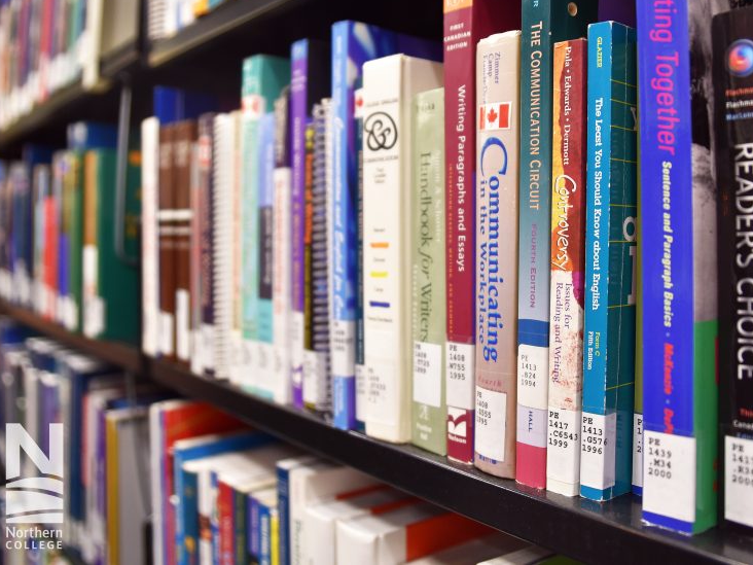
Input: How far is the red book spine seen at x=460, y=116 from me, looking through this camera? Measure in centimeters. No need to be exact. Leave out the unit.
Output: 52
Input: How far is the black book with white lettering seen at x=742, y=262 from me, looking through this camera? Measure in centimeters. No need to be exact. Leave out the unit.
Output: 41
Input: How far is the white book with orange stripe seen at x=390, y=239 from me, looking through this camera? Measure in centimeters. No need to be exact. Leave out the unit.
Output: 55
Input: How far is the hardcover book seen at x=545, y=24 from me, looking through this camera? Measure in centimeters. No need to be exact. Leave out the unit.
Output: 47
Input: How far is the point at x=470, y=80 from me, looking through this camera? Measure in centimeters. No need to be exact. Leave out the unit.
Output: 51
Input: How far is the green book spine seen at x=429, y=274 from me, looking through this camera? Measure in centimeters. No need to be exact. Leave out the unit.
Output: 54
